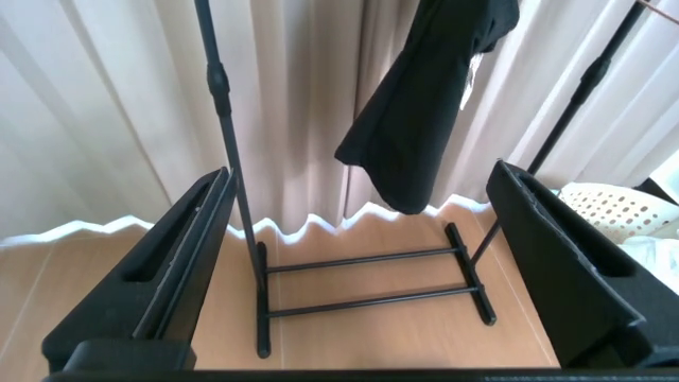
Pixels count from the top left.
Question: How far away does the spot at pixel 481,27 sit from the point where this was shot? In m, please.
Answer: Depth: 0.409 m.

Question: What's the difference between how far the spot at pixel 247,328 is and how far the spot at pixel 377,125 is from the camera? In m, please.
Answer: Roughly 0.582 m.

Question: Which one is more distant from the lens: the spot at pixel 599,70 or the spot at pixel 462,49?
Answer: The spot at pixel 599,70 is farther.

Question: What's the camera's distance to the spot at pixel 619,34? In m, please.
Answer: The spot at pixel 619,34 sits about 0.634 m away.

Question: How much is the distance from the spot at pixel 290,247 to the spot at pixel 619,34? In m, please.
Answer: Close to 1.105 m.

